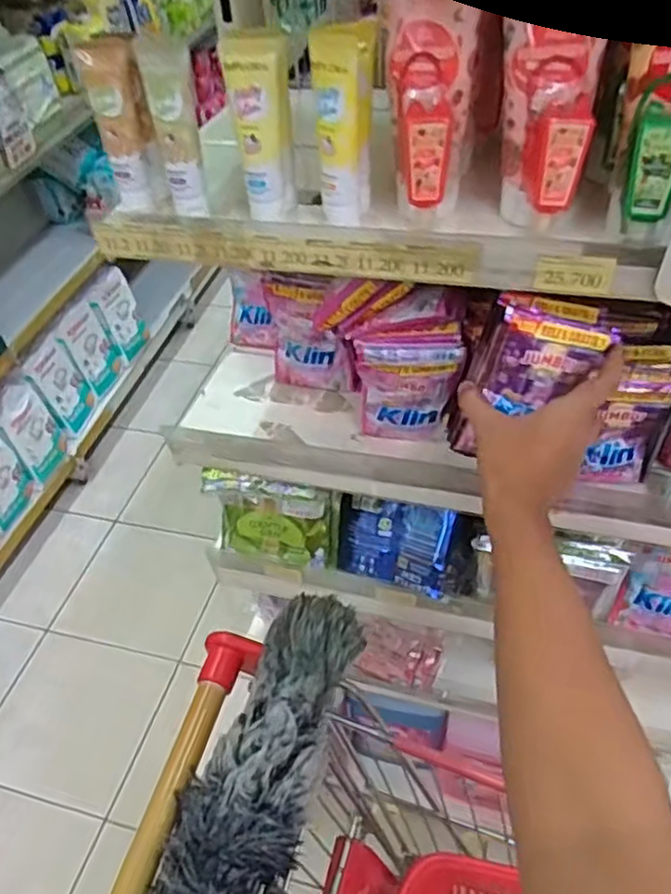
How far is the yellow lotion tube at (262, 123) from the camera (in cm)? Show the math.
Endpoints: (253, 29), (262, 220)
Actual span: about 14.3 cm
Span in the image = sqrt((262 - 253)^2 + (220 - 29)^2) = 191 px
Focal length: about 680 px
Depth = focal length * actual span / span in the image = 680 * 14.3 / 191 = 50.9 cm
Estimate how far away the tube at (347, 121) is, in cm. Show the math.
Endpoints: (343, 21), (343, 226)
Actual span: about 14.9 cm
Span in the image = 226 - 21 = 205 px
Depth = focal length * actual span / span in the image = 680 * 14.9 / 205 = 49.4 cm
